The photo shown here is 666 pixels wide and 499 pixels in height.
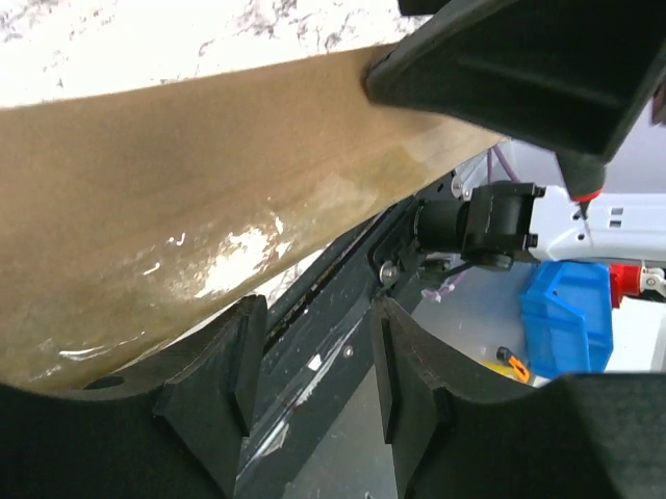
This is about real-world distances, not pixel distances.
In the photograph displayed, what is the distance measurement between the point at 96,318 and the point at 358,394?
1.285 feet

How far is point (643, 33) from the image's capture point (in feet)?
0.30

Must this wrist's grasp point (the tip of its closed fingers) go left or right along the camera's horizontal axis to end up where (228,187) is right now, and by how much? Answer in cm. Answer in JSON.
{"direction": "left", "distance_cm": 2.3}

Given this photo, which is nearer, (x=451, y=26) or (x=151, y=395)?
(x=151, y=395)

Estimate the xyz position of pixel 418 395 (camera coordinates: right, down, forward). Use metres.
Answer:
(0.016, 0.028, 0.081)

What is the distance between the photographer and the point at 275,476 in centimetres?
37.1

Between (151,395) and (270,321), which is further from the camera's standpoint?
(270,321)

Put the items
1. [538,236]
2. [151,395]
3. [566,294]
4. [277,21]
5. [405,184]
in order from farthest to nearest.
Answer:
[566,294] > [538,236] > [277,21] > [405,184] > [151,395]

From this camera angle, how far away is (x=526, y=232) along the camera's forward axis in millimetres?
375

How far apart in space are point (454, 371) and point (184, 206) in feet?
0.24

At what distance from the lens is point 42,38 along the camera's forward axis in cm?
22.6

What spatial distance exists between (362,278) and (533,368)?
612 millimetres

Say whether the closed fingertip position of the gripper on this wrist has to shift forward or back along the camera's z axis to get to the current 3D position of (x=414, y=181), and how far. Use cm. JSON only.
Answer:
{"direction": "forward", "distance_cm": 2.8}

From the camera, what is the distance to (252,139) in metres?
0.12

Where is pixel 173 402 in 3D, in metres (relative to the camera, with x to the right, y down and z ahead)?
(-0.028, 0.025, 0.069)

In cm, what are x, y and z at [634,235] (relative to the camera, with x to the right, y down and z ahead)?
(23.7, -1.5, 32.1)

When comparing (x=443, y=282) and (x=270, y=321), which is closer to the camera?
(x=270, y=321)

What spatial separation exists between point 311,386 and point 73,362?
0.33 meters

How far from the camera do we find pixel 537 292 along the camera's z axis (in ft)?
2.36

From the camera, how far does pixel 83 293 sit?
3.48 inches

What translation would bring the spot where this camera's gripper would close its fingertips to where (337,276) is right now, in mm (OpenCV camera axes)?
(8, 3, 265)

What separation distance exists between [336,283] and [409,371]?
32.6 cm

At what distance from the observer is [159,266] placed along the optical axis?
0.327ft

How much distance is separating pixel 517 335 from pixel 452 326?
0.876 feet

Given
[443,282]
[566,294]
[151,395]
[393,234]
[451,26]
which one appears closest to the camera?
[151,395]

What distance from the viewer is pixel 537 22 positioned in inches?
4.04

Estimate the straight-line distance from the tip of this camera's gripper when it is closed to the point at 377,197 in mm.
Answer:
48
